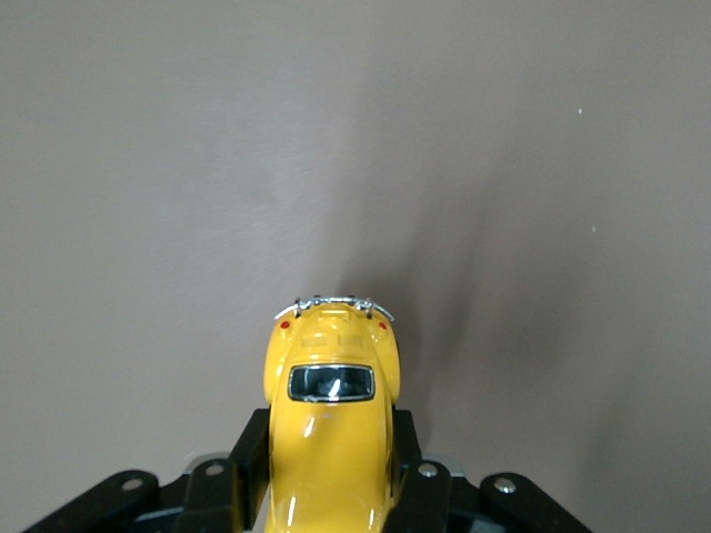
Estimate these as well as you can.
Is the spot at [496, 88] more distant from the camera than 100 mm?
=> Yes.
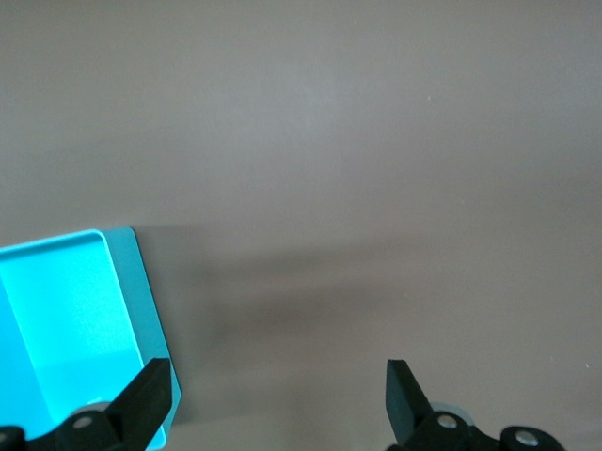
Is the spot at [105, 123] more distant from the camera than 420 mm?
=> Yes.
